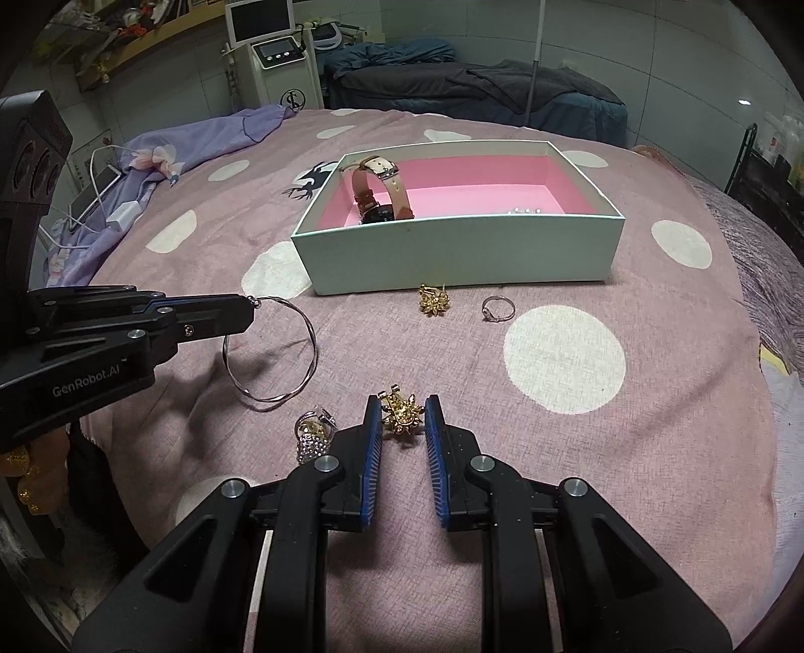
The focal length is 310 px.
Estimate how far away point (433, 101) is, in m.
0.88
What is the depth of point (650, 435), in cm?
10.3
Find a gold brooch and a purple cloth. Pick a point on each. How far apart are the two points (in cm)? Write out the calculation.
Gold brooch: pixel (400, 411), depth: about 12.7 cm
Purple cloth: pixel (194, 143), depth: about 44.8 cm
Offset across the image: about 59.0 cm
Depth offset = 44.8 - 12.7 = 32.1 cm
Total distance = sqrt(offset across the image^2 + depth offset^2) = sqrt(59.0^2 + 32.1^2) = 67.2 cm
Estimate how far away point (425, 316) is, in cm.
17.7
